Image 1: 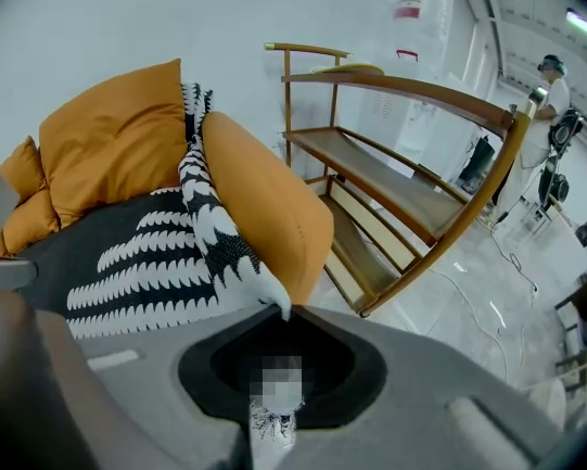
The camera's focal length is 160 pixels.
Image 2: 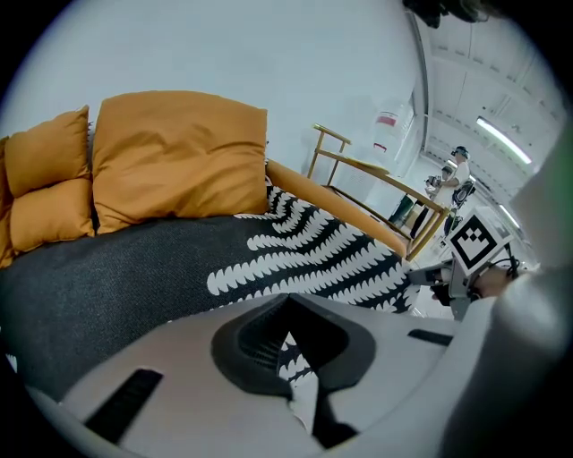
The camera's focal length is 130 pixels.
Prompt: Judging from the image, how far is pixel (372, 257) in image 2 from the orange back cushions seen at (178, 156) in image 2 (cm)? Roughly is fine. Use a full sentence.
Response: As the crow flies, pixel (372, 257) in image 2 to the orange back cushions seen at (178, 156) in image 2 is 49 centimetres.

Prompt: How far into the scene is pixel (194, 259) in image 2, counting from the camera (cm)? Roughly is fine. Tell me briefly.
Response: Pixel (194, 259) in image 2 is at a depth of 23 centimetres.

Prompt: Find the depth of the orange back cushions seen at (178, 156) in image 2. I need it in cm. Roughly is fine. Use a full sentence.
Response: The depth at the orange back cushions seen at (178, 156) in image 2 is 25 centimetres.

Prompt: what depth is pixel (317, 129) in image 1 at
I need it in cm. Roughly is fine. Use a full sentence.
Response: The distance between the lens and pixel (317, 129) in image 1 is 65 centimetres.

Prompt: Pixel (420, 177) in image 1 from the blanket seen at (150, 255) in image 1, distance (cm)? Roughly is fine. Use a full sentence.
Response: Pixel (420, 177) in image 1 and the blanket seen at (150, 255) in image 1 are 74 centimetres apart.

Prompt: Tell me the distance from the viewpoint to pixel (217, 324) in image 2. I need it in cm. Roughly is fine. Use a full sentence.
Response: In camera coordinates, pixel (217, 324) in image 2 has a depth of 6 centimetres.

